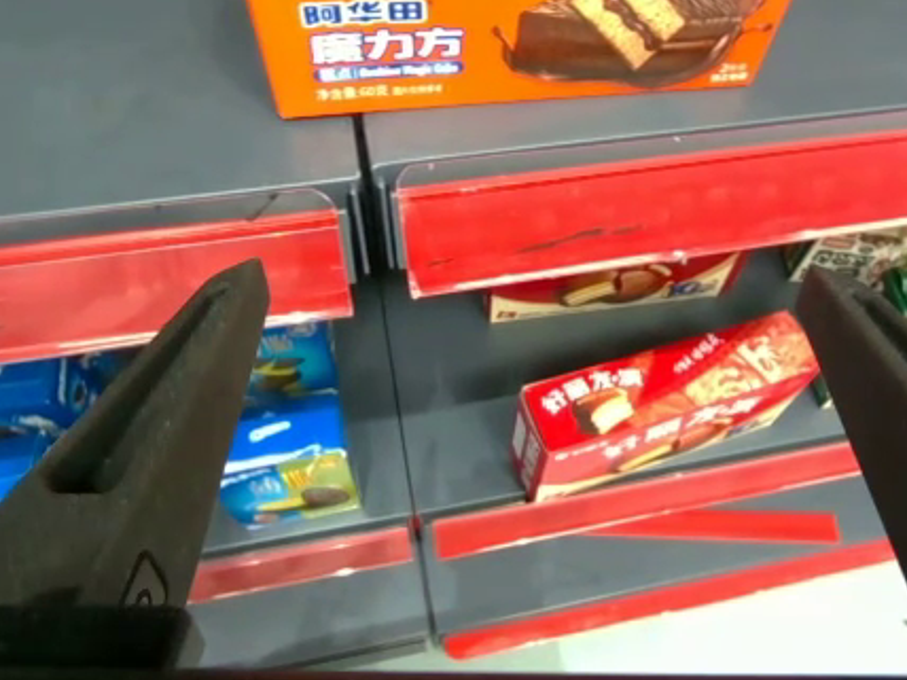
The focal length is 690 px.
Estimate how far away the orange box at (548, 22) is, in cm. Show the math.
Physical size ≈ 18.4 cm
Edge pixels: (255, 22), (778, 22)
Apparent size = 778 - 255 = 523 px
Distance = focal length * physical size / apparent size = 690 * 18.4 / 523 = 24.3 cm
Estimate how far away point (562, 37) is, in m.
0.24
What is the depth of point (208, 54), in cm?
27.0
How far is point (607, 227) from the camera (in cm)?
26.6
